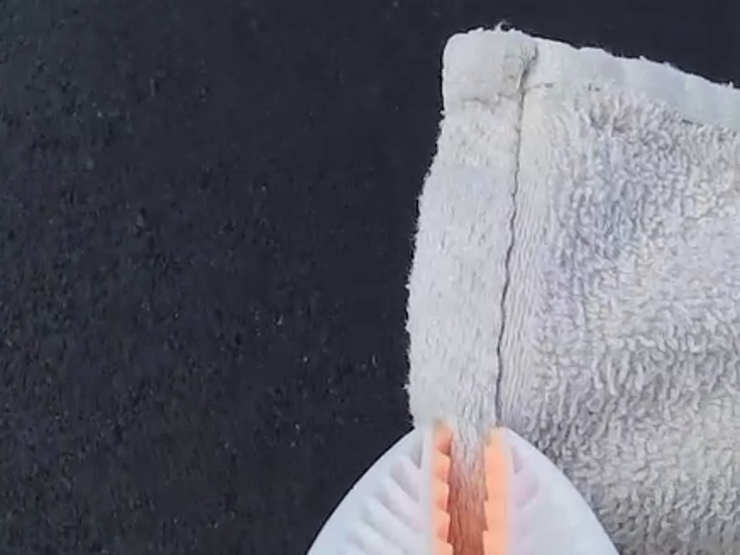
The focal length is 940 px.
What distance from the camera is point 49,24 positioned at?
19.6 centimetres

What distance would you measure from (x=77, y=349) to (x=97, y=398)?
0.43 inches

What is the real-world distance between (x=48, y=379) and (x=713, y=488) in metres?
0.130

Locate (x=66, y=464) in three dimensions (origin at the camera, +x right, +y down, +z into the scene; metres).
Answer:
(-0.064, 0.038, 0.179)

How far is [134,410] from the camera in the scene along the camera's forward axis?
0.182 metres

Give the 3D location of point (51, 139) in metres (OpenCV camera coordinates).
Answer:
(-0.071, -0.030, 0.191)

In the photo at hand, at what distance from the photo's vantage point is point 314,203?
0.630 ft

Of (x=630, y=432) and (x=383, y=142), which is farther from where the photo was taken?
(x=383, y=142)

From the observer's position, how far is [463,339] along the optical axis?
0.147 metres

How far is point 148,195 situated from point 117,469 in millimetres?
57

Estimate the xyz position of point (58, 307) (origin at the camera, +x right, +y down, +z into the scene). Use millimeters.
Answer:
(-66, 6, 185)

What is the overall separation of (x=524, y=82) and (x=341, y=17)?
6.0 cm

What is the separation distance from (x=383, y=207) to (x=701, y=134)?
0.068 metres

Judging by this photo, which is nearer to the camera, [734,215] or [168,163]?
[734,215]

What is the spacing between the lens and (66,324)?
0.184 metres

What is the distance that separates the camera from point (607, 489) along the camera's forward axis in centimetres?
13.8

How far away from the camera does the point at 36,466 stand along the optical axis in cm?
17.9

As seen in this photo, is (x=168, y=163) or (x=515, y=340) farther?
(x=168, y=163)

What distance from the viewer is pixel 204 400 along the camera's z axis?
0.602 feet

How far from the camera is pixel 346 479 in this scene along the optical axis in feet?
0.600

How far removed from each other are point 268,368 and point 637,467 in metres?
0.078
